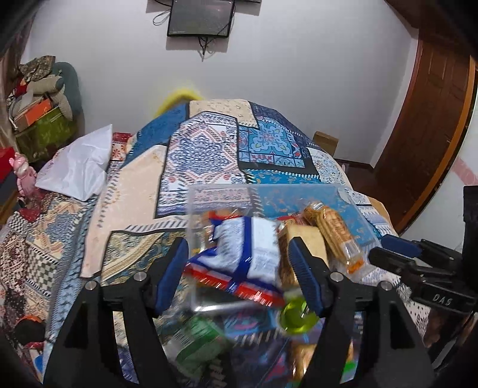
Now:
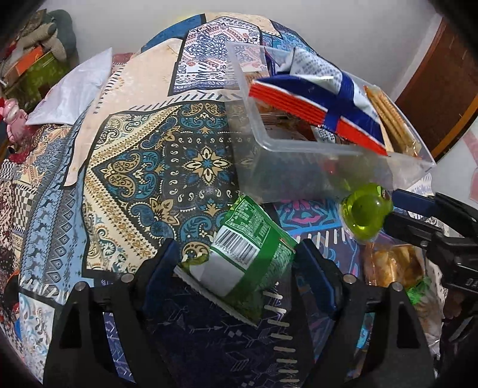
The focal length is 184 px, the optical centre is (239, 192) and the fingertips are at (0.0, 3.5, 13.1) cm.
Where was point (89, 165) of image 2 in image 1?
[102, 277]
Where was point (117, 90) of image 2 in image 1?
[114, 204]
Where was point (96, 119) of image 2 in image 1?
[101, 233]
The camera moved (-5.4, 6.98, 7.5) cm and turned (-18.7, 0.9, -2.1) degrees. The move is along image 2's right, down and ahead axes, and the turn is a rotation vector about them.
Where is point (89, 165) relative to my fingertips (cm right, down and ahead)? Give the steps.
Match in image 1: (102, 277)
Lens distortion: too large to triangulate
Depth ≈ 12.3 cm
Right of the camera ≈ -13.5 cm
Down from the camera ≈ -2.5 cm
From the fingertips = (right, down, depth) − fingertips = (-13.5, -2.5, 12.3) − (0.0, 3.5, 13.1) = (-13.5, -6.0, -0.8) cm
Is that point where the fingertips would close? no
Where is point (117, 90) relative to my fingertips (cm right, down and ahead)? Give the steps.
Match in image 1: (114, 204)
Lens distortion: too large to triangulate
Depth ≈ 18.8 cm
Right of the camera ≈ -17.5 cm
Down from the camera ≈ -14.7 cm
From the fingertips = (right, down, depth) − fingertips = (-17.5, -14.7, 18.8) − (0.0, 3.5, 13.1) = (-17.5, -18.2, 5.7) cm
Is that point where the fingertips would close? no
